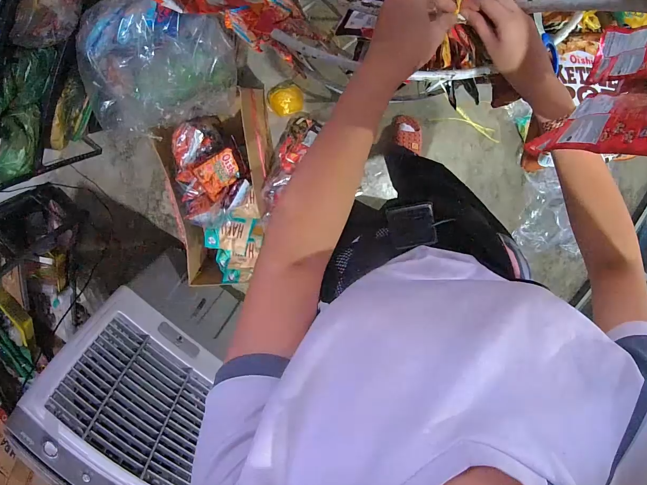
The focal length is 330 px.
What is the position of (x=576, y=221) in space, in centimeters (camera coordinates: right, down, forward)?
(28.2, -2.2, 28.5)

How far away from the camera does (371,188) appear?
130.6 cm

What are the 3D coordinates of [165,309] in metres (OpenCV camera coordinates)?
(-0.614, 0.256, 1.133)

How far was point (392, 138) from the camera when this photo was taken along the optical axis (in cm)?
122.1

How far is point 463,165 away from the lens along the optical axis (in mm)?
1191

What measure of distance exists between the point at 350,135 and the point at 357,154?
0.021m

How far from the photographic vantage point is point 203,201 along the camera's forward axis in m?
1.127

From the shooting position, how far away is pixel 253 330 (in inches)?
10.82

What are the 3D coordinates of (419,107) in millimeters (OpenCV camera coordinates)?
(369, -531, 1165)

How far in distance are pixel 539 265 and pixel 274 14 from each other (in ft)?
5.533

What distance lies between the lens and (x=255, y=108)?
3.596ft

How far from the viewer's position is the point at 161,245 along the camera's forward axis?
1508 millimetres

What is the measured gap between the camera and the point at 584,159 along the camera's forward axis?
0.250 m

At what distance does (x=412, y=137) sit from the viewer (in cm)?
119.0
